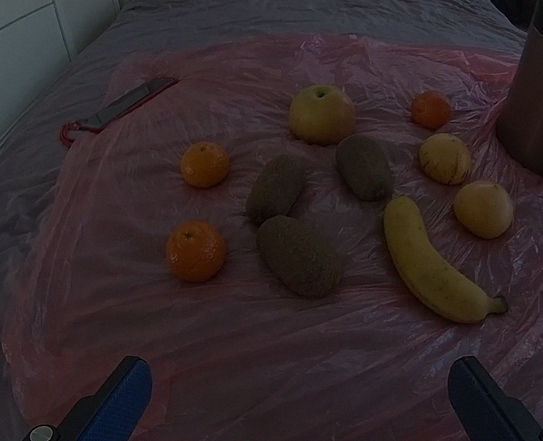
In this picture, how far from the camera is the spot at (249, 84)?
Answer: 43 cm
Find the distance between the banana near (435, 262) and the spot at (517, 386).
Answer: 10 cm
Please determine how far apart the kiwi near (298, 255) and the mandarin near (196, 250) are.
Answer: 7 cm
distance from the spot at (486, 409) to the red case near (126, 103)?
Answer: 56 cm
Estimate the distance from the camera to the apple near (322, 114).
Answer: 33 cm
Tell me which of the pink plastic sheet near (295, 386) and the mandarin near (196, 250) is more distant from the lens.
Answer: the mandarin
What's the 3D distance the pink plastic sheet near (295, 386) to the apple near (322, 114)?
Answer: 25 cm
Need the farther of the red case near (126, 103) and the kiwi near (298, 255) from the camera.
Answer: the red case
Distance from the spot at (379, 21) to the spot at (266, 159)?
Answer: 58 cm
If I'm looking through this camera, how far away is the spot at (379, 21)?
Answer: 68 cm
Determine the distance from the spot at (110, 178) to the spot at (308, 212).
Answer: 21 cm
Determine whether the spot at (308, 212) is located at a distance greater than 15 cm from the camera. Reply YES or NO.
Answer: YES
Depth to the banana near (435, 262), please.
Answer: 22 cm
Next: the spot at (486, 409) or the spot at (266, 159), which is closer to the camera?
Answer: the spot at (486, 409)
